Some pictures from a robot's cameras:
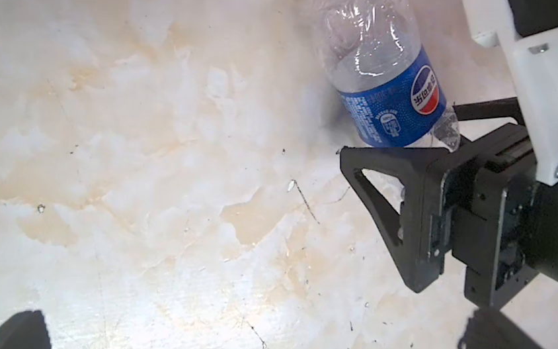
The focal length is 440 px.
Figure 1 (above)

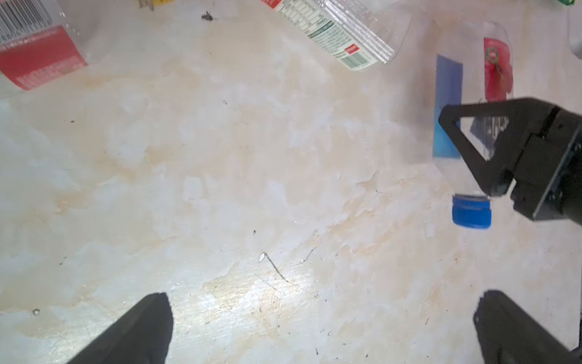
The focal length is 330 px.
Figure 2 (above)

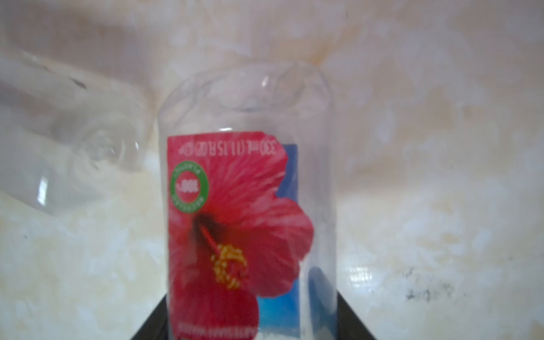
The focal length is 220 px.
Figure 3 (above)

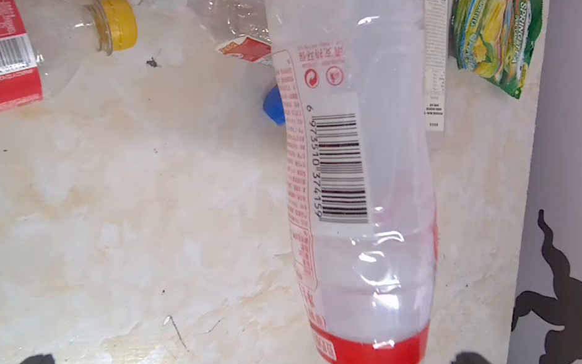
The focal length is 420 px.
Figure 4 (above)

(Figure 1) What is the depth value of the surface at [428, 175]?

The distance from the camera to the surface at [428, 175] is 20.3 cm.

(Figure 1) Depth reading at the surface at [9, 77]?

The surface at [9, 77] sits 20.3 cm from the camera.

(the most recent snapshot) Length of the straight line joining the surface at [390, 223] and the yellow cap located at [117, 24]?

The segment joining the surface at [390, 223] and the yellow cap located at [117, 24] has a length of 18.6 cm.

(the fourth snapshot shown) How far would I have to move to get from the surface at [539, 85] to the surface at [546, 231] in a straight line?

A string stretched from the surface at [539, 85] to the surface at [546, 231] would measure 21.1 cm.

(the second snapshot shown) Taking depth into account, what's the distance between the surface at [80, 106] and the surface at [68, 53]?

The Euclidean distance from the surface at [80, 106] to the surface at [68, 53] measures 5.4 cm.

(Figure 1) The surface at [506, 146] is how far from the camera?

In camera coordinates, the surface at [506, 146] has a depth of 21.7 cm.

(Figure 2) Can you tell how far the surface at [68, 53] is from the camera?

The surface at [68, 53] sits 16.8 cm from the camera.

